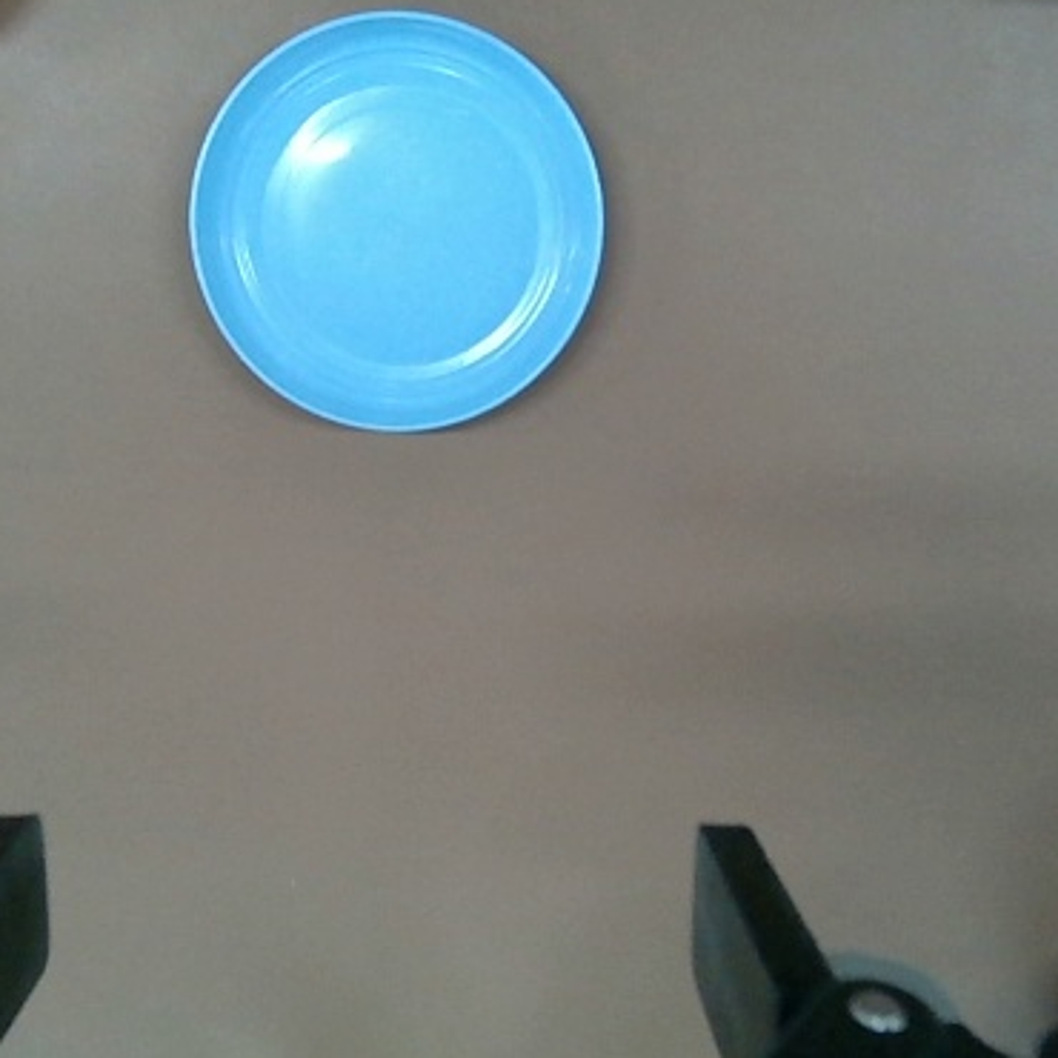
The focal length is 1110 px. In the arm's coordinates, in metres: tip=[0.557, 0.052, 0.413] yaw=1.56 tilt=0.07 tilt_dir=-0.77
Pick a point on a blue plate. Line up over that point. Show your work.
Blue plate: at (398, 207)
Going straight down, the gripper lands at: (464, 428)
Offset right in the picture ≈ -0.031 m
Offset up in the picture ≈ 0.112 m
Picture right, in the arm's axes = (cos(yaw), sin(yaw)) = (cos(1.56), sin(1.56)) = (0.011, 1.000)
Picture up, in the arm's axes = (-sin(yaw), cos(yaw)) = (-1.000, 0.011)
Move = offset right * picture right + offset up * picture up = -0.031 * (0.011, 1.000) + 0.112 * (-1.000, 0.011) = (-0.112, -0.030) m
Goal = tip + move = (0.557, 0.052) + (-0.112, -0.030) = (0.445, 0.022) m
Length of the move = sqrt((-0.112)^2 + (-0.030)^2) = 0.116 m
Lined up to begin with (within 0.02 m)? 0.116 >= 0.02, so no
